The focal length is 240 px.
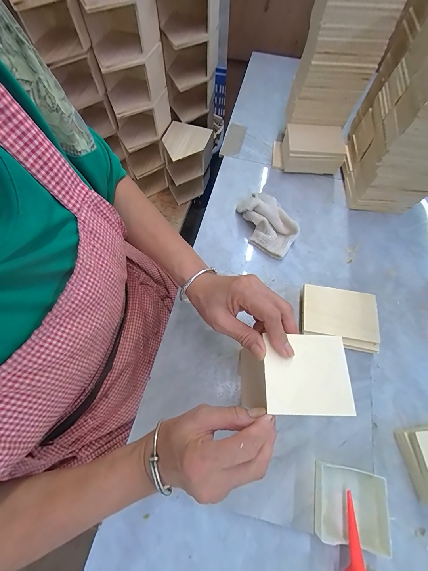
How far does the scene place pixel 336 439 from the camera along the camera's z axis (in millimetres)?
305

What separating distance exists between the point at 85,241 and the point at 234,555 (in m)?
0.378

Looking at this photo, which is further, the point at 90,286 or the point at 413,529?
the point at 413,529

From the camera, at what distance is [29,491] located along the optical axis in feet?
0.654

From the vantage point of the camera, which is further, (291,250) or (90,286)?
(291,250)

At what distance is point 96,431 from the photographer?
315 mm

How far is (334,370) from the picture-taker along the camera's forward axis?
0.232 metres

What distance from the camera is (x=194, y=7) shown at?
20.50 inches

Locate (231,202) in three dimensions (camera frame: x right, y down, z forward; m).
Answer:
(0.034, -0.161, 0.466)

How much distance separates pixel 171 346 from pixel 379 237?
1.390ft

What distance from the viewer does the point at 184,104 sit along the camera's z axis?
688 mm

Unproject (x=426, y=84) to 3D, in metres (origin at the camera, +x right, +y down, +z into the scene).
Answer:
(0.282, -0.266, 0.316)

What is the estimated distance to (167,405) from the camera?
12.25 inches

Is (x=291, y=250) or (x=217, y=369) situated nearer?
(x=217, y=369)

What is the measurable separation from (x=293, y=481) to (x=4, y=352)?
1.089 feet

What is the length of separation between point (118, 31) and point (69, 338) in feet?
2.007

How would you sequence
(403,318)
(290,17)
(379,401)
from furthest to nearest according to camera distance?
1. (290,17)
2. (403,318)
3. (379,401)

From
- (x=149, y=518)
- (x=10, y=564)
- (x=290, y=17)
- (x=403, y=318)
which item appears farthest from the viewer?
(x=290, y=17)

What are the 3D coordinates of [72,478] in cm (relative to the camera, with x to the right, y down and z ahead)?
(-12.3, 16.8, 20.7)

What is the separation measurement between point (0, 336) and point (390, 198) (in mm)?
581

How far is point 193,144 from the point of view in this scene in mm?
627

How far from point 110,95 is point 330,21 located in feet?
1.574

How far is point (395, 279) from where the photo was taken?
1.362 feet
